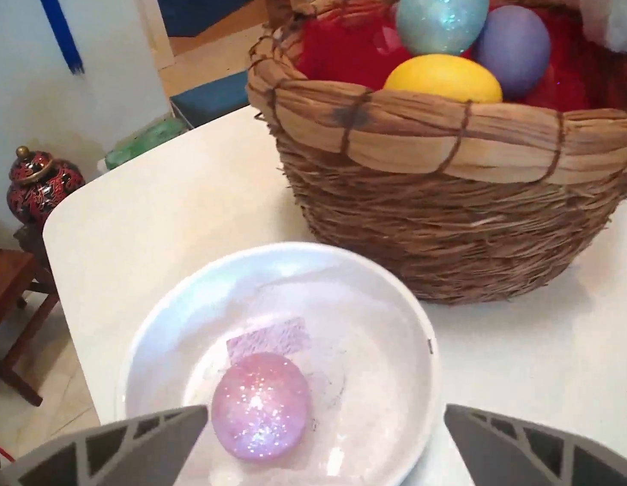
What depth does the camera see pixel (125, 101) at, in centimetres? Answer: around 136.9 cm
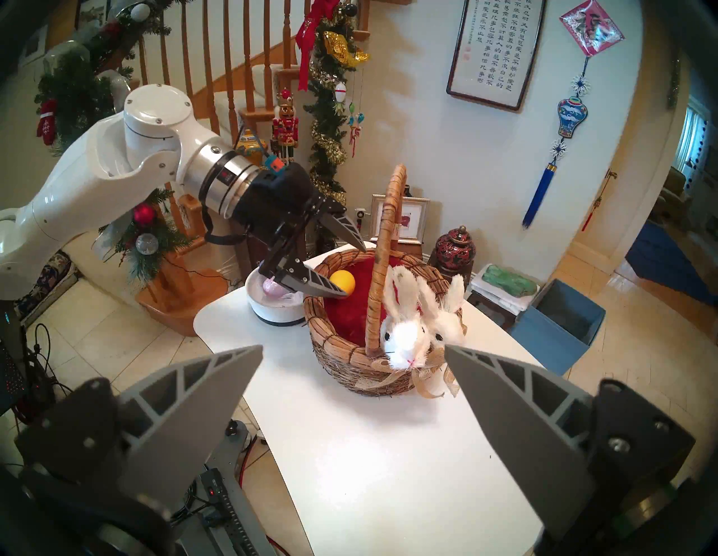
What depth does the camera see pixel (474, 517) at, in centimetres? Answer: around 27.2 cm
